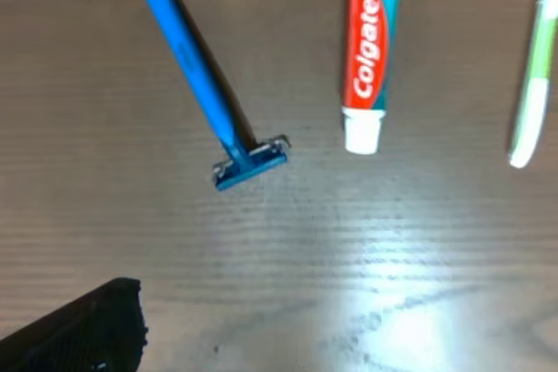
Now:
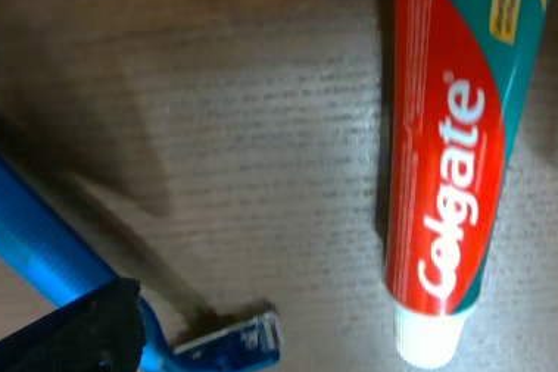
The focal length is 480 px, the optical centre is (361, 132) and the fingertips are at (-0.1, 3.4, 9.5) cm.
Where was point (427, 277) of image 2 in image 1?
[359, 87]
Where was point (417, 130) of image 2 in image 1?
[353, 18]
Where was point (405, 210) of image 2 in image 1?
[350, 56]
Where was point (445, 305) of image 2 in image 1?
[368, 102]
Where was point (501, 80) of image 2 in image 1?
out of view
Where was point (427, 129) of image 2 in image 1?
[357, 16]
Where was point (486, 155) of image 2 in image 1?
[380, 27]
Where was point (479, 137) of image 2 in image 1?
[377, 19]
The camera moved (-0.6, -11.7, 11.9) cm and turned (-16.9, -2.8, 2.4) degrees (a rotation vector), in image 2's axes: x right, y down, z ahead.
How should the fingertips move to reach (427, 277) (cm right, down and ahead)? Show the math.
Same point in image 1: (359, 87)
Lens distortion: small
Corrected for the turn = (359, 87) rotated by (16.9, 2.8, -2.4) degrees = (378, -65)
Disparity in y = -65 - 277 = -342 px
Pixels from centre = -65 - 132 = -197 px
Depth = (focal length * move down - pixels from centre * move ahead) / disparity = (480 * (-11.7) - (-197) * 11.9) / (-342) = (-5616 - (-2344.3)) / (-342) = -3271.7 / (-342) = 9.6 cm
Right of the camera = (x - centre x) * depth / focal length = (427 - 361) * 9.6 / 480 = 1.3 cm
Down from the camera = (y - centre y) * depth / focal length = (277 - 132) * 9.6 / 480 = 2.9 cm
From the fingertips = (right, down, depth) - fingertips = (1.3, 2.9, 9.6) - (-0.1, 3.4, 9.5) = (1.4, -0.5, 0.1) cm
Would closing now pinch that exact spot? yes
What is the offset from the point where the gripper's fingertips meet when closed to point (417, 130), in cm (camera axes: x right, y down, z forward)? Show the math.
Same point in image 1: (353, 18)
Lens distortion: small
Corrected for the turn = (353, 18) rotated by (16.9, 2.8, -2.4) degrees = (368, -148)
Disparity in y = -148 - 130 = -278 px
Pixels from centre = -148 - 132 = -280 px
Depth = (focal length * move down - pixels from centre * move ahead) / disparity = (480 * (-11.7) - (-280) * 11.9) / (-278) = (-5616 - (-3332)) / (-278) = -2284 / (-278) = 8.2 cm
Right of the camera = (x - centre x) * depth / focal length = (417 - 361) * 8.2 / 480 = 1.0 cm
Down from the camera = (y - centre y) * depth / focal length = (130 - 132) * 8.2 / 480 = 0.0 cm
From the fingertips = (right, down, depth) - fingertips = (1.0, 0.0, 8.2) - (-0.1, 3.4, 9.5) = (1.1, -3.4, -1.3) cm
Would closing now pinch that exact spot? no
